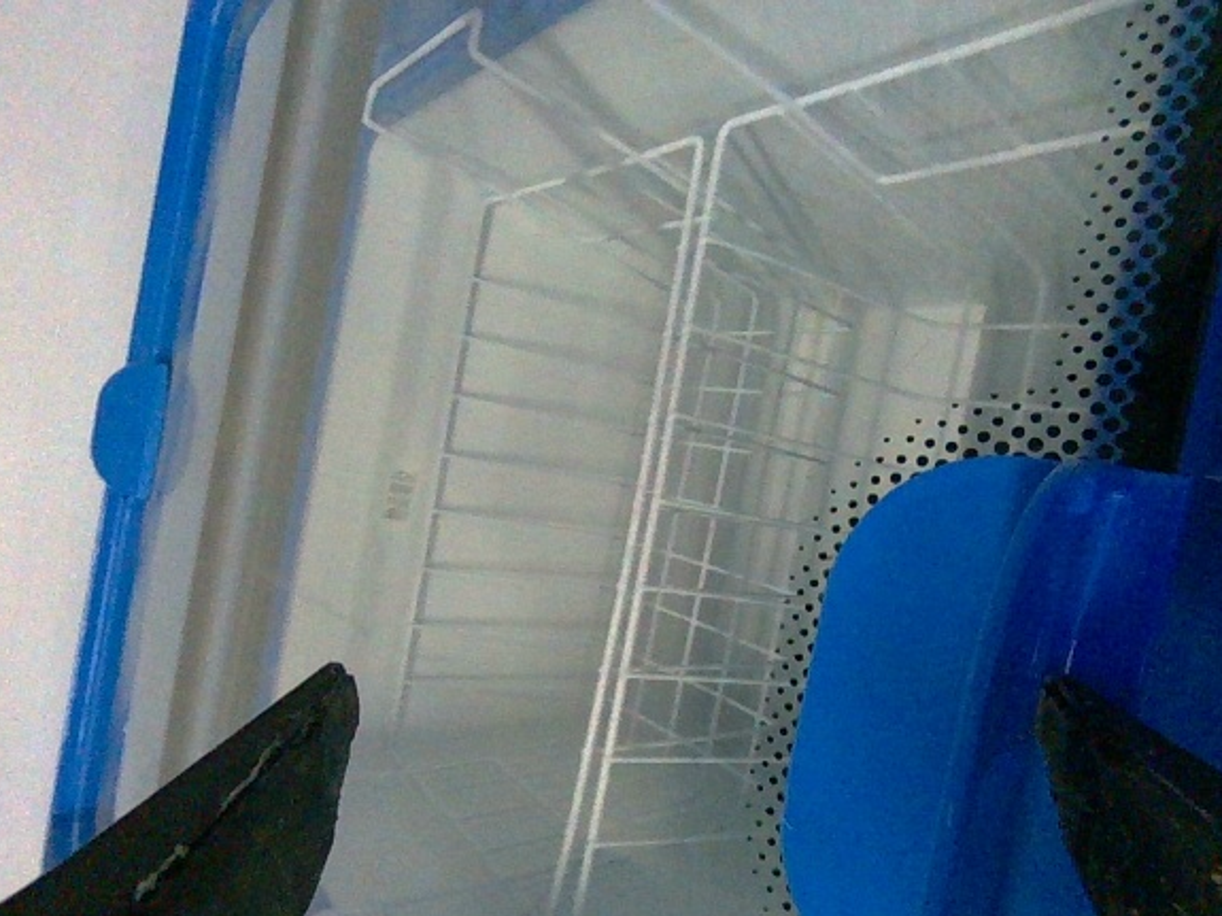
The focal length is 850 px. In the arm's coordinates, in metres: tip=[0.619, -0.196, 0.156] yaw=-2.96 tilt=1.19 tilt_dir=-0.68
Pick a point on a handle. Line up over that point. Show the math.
Handle: pixel (934, 721)
Spot straight below the gripper: (870, 710)
Error right in the picture ~ 0.010 m
Error up in the picture ~ -0.002 m
Picture right, in the arm's axes = (cos(yaw), sin(yaw)) = (cos(-2.96), sin(-2.96)) = (-0.984, -0.181)
Picture up, in the arm's axes = (-sin(yaw), cos(yaw)) = (0.181, -0.984)
Move = error right * picture right + error up * picture up = 0.010 * (-0.984, -0.181) + (-0.002) * (0.181, -0.984) = (-0.010, 0.000) m
New position = tip + move = (0.619, -0.196) + (-0.010, 0.000) = (0.609, -0.196) m
Distance to move = sqrt((-0.010)**2 + 0.000**2) = 0.010 m
Already lined up (within 0.02 m)? 0.010 < 0.02, so yes
